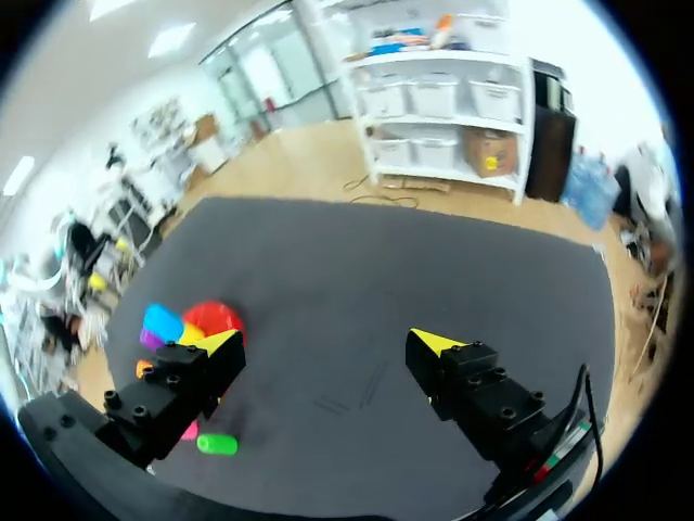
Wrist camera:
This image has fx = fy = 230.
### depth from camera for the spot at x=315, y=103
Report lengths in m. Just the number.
3.386

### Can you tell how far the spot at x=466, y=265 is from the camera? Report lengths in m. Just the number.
0.293

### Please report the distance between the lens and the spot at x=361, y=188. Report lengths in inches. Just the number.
69.3

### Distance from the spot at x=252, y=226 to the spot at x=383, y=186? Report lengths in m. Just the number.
1.331

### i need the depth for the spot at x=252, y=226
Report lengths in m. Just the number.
0.525

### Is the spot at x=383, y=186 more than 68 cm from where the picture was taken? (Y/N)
Y.

